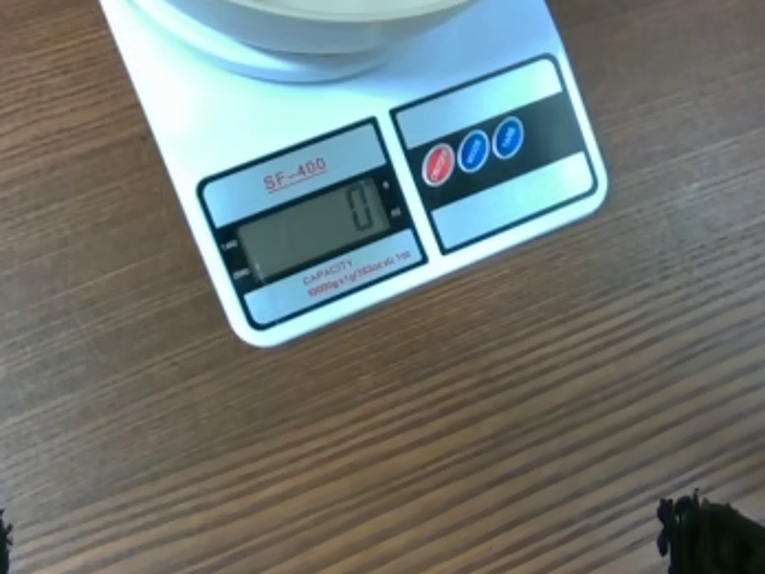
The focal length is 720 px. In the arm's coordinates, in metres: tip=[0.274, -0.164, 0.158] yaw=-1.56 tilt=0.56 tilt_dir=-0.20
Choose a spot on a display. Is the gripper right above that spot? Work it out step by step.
Display: at (335, 221)
Going straight down, the gripper lands at: (290, 415)
Offset right in the picture ~ 0.014 m
Offset up in the picture ~ 0.069 m
Picture right, in the arm's axes = (cos(yaw), sin(yaw)) = (cos(-1.56), sin(-1.56)) = (0.011, -1.000)
Picture up, in the arm's axes = (-sin(yaw), cos(yaw)) = (1.000, 0.011)
Move = offset right * picture right + offset up * picture up = 0.014 * (0.011, -1.000) + 0.069 * (1.000, 0.011) = (0.069, -0.013) m
Target = tip + move = (0.274, -0.164) + (0.069, -0.013) = (0.343, -0.177) m
Length of the move = sqrt(0.069**2 + (-0.013)**2) = 0.070 m
Lined up (within 0.02 m)? 0.070 >= 0.02, so no
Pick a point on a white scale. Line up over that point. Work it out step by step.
White scale: at (363, 179)
Going straight down, the gripper lands at: (290, 415)
Offset right in the picture ~ 0.024 m
Offset up in the picture ~ 0.084 m
Picture right, in the arm's axes = (cos(yaw), sin(yaw)) = (cos(-1.56), sin(-1.56)) = (0.011, -1.000)
Picture up, in the arm's axes = (-sin(yaw), cos(yaw)) = (1.000, 0.011)
Move = offset right * picture right + offset up * picture up = 0.024 * (0.011, -1.000) + 0.084 * (1.000, 0.011) = (0.084, -0.023) m
Target = tip + move = (0.274, -0.164) + (0.084, -0.023) = (0.358, -0.187) m
Length of the move = sqrt(0.084**2 + (-0.023)**2) = 0.087 m
Already lined up (within 0.02 m)? 0.087 >= 0.02, so no
